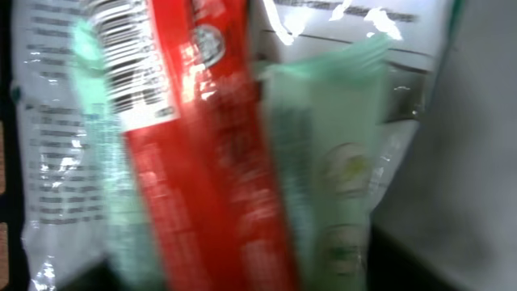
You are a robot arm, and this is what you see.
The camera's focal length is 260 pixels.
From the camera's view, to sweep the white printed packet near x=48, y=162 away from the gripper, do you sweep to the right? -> no
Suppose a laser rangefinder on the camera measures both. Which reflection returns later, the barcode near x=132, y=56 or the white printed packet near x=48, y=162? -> the white printed packet
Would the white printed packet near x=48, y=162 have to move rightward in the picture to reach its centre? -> yes
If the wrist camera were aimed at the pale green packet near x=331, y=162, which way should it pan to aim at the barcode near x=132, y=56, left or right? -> left
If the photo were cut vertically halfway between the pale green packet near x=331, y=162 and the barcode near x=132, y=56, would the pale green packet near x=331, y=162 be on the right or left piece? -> right
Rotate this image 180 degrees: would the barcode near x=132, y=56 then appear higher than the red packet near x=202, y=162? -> no
